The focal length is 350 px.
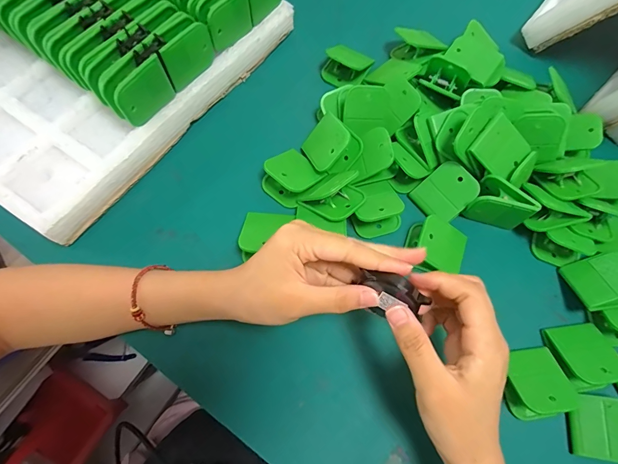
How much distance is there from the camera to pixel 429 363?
0.671 feet

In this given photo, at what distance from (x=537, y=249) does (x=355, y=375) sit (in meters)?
0.218

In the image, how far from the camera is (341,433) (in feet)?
0.924

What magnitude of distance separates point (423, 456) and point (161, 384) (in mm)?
807

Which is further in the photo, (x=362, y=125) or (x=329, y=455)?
(x=362, y=125)

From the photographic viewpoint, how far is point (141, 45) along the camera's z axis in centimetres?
32.4

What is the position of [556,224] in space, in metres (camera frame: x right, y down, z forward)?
(0.234, -0.007, 0.316)

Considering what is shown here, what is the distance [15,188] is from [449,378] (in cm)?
38.4

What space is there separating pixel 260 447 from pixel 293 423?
33 millimetres

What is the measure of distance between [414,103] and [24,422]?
30.44 inches

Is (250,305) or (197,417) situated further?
(197,417)

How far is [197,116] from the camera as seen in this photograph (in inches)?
15.16

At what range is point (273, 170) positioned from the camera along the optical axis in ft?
1.105

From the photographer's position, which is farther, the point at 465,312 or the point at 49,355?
the point at 49,355

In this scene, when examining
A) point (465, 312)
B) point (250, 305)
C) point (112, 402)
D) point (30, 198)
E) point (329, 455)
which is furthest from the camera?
point (112, 402)

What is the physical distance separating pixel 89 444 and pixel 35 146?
47.6 centimetres

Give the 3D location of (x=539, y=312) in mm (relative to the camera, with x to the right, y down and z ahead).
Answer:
(224, 78, 322)

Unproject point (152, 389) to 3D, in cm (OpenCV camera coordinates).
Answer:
(-39.0, 39.6, 88.7)

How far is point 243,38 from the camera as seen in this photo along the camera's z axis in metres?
0.395

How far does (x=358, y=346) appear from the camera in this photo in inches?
11.86

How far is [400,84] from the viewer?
0.372 m

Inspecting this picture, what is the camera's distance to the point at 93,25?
0.333 metres

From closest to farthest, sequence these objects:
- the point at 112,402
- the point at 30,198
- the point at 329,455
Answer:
the point at 329,455 < the point at 30,198 < the point at 112,402
